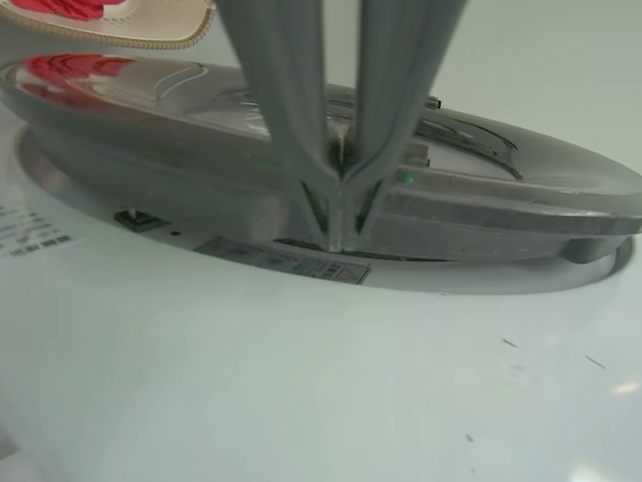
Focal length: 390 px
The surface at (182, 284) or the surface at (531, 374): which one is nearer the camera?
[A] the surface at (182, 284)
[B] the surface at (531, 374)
[B]
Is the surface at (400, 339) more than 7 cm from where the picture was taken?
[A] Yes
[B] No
[A]
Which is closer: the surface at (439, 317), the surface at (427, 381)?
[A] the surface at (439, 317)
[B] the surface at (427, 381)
[B]
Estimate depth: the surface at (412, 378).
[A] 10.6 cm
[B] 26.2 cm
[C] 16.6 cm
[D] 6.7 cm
[A]
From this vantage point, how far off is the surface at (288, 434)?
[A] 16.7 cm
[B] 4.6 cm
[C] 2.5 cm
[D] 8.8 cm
[D]
